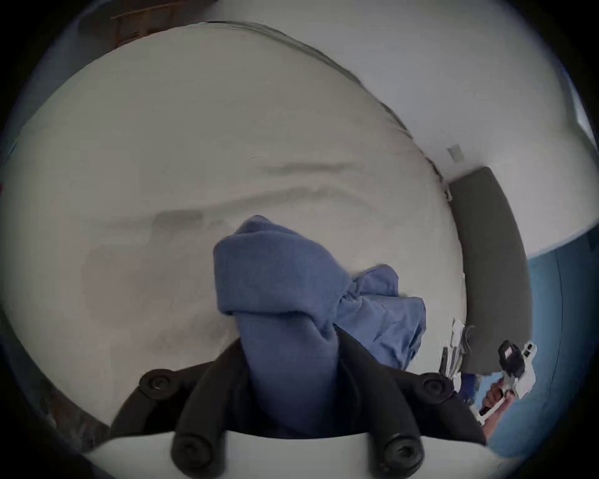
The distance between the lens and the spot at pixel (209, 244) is 0.16 m.
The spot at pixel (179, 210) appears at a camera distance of 0.15 m.
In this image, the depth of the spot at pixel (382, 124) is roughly 0.61 m.
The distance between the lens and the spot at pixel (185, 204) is 0.16 m.
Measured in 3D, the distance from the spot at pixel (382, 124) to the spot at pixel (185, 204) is 0.81 m.
